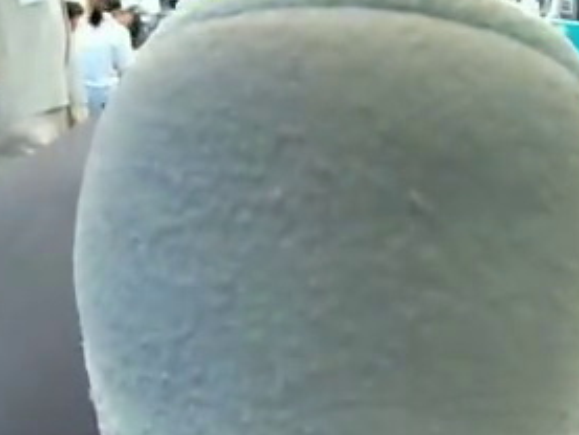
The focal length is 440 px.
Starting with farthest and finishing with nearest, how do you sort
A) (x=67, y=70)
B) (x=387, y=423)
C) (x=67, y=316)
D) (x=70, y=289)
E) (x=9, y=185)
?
(x=67, y=70), (x=9, y=185), (x=70, y=289), (x=67, y=316), (x=387, y=423)

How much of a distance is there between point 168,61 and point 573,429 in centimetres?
6.9

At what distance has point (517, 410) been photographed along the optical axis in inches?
1.67

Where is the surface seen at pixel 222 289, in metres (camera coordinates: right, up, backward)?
(-0.007, -0.007, -0.045)

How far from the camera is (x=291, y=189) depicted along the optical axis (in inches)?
1.72

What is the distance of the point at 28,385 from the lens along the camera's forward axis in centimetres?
15.3

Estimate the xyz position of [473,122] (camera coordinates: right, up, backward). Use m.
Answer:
(0.019, 0.010, -0.042)

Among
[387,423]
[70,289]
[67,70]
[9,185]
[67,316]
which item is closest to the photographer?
[387,423]

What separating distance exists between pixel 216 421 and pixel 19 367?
0.170 m

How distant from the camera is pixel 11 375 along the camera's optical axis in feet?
0.520

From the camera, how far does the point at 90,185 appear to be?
0.177ft

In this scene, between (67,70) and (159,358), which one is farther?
(67,70)

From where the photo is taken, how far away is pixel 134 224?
49 millimetres

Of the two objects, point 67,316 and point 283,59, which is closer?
point 283,59

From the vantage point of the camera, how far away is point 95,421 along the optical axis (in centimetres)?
13.8

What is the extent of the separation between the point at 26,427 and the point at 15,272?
0.137 m

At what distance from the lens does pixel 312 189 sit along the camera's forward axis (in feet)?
0.142

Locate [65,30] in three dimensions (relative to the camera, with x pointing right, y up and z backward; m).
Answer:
(-0.522, 0.441, -0.862)

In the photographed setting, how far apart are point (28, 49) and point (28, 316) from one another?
2.570ft

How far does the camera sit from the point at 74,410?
0.142 meters

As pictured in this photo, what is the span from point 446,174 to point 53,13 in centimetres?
104.2

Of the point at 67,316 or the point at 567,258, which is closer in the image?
the point at 567,258

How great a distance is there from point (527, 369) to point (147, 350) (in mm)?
44
